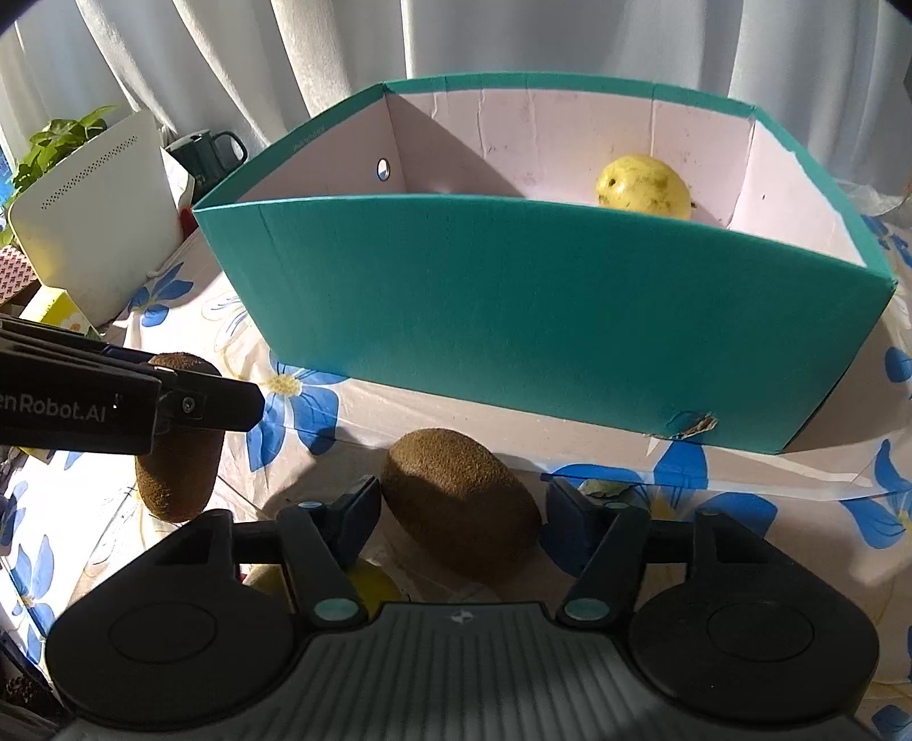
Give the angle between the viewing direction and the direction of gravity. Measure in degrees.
~40 deg
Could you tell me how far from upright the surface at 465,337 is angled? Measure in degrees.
~2 deg
